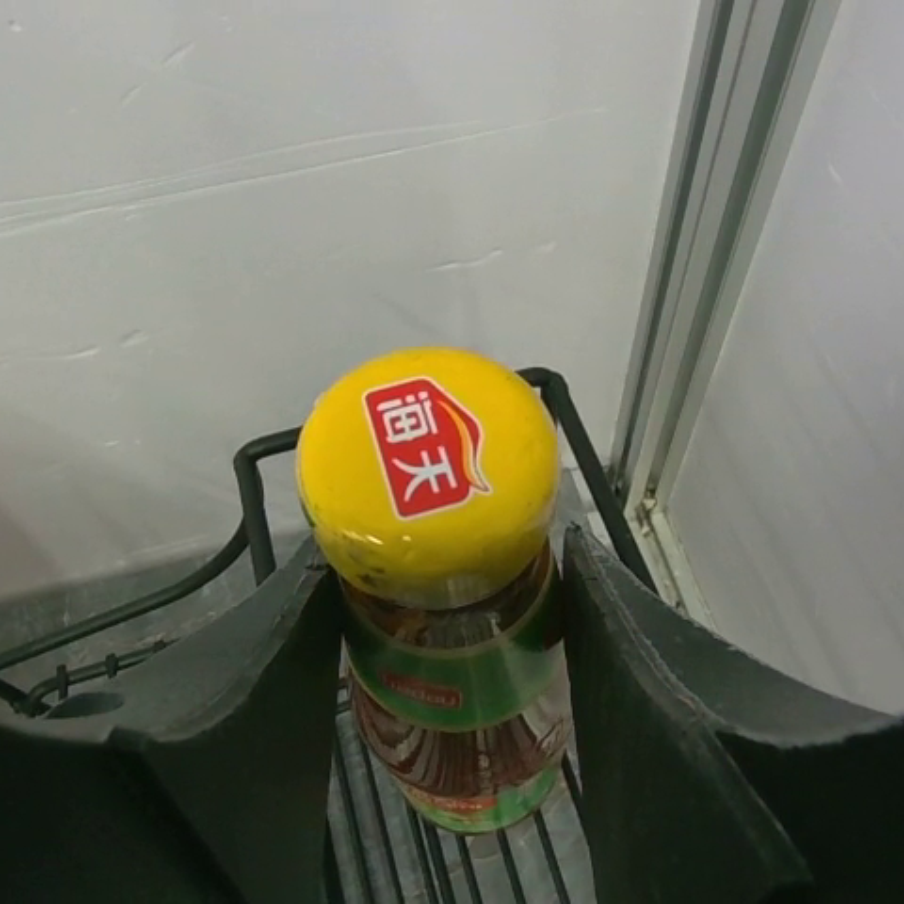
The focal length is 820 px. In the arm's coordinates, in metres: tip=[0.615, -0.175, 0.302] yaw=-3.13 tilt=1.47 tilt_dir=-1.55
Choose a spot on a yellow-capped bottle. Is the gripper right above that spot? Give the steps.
Yellow-capped bottle: pixel (424, 462)
Spot straight below the gripper: (455, 547)
Offset right in the picture ~ -0.001 m
Offset up in the picture ~ -0.014 m, ignoring height (the point only appears above the landing spot because of the viewpoint)
Picture right, in the arm's axes = (cos(yaw), sin(yaw)) = (cos(-3.13), sin(-3.13)) = (-1.000, -0.012)
Picture up, in the arm's axes = (-sin(yaw), cos(yaw)) = (0.012, -1.000)
Move = offset right * picture right + offset up * picture up = -0.001 * (-1.000, -0.012) + (-0.014) * (0.012, -1.000) = (0.001, 0.014) m
New position = tip + move = (0.615, -0.175) + (0.001, 0.014) = (0.616, -0.161) m
Length of the move = sqrt(0.001**2 + 0.014**2) = 0.014 m
Lined up (within 0.02 m)? 0.014 < 0.02, so yes
